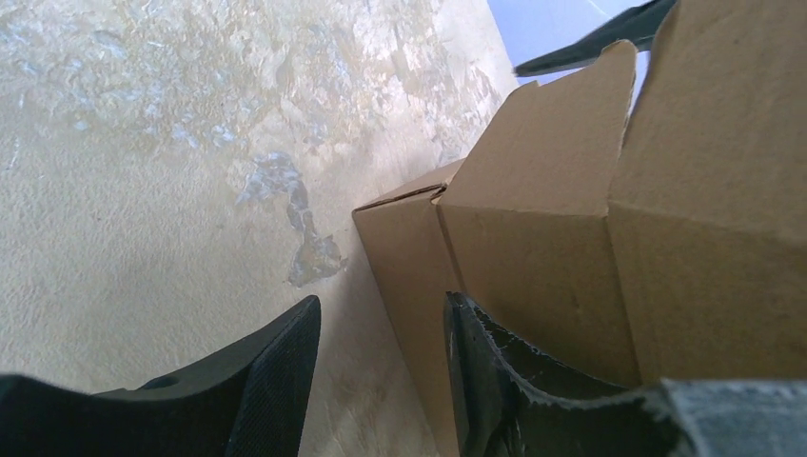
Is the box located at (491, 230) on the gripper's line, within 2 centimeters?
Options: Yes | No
No

